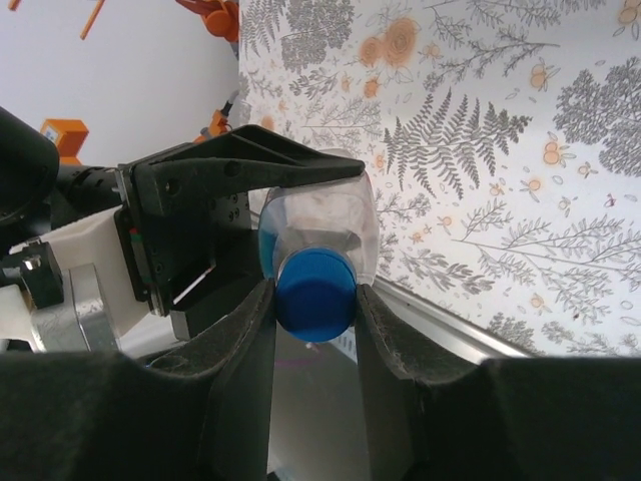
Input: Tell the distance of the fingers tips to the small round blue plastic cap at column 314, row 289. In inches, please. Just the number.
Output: 0.5
